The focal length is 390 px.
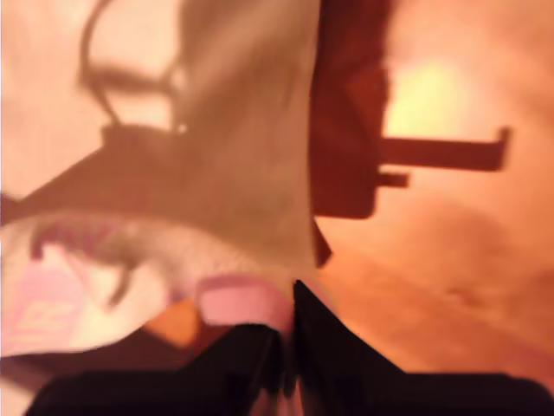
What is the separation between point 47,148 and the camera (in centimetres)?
21.5

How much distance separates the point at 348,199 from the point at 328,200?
0.40 inches

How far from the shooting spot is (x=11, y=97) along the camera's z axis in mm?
203

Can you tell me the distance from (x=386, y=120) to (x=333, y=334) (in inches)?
4.62

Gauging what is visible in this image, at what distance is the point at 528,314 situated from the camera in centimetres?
20.7

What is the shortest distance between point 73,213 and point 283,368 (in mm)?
169

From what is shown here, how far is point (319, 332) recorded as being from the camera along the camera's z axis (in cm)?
9.4

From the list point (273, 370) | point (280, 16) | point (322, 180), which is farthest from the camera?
point (322, 180)

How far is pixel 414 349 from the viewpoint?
22.9 centimetres

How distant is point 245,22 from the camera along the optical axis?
16.8 cm

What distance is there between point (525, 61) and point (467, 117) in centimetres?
3.0

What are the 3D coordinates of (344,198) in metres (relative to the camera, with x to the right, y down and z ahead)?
(0.032, -0.005, 0.199)

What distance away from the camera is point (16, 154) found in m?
0.218

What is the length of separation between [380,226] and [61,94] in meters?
0.175

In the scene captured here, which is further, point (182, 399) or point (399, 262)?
point (399, 262)

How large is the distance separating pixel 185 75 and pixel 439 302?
17.4 cm

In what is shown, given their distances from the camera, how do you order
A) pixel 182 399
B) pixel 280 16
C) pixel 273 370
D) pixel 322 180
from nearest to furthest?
pixel 182 399 < pixel 273 370 < pixel 280 16 < pixel 322 180

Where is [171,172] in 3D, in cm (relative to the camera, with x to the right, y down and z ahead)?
(-5.8, -1.9, 20.8)

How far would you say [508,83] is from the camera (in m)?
0.167

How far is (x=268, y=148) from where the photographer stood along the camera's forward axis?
19.7cm

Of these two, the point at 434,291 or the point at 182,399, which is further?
the point at 434,291

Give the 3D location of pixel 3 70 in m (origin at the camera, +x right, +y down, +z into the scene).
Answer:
(-0.139, -0.068, 0.196)
